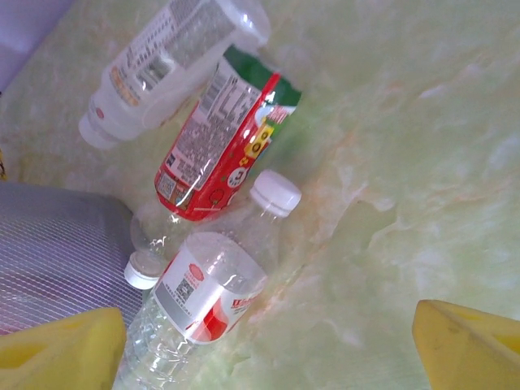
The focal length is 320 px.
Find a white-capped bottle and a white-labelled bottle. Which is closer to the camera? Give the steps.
White-capped bottle: at (212, 301), depth ≈ 20.4 cm
White-labelled bottle: at (171, 66), depth ≈ 24.1 cm
Comparison: 20.4 < 24.1
Closer: white-capped bottle
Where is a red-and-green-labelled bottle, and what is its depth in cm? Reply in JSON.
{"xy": [223, 142], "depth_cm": 21.1}
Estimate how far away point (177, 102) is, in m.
0.270
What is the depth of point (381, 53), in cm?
21.8
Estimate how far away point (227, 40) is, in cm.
22.4
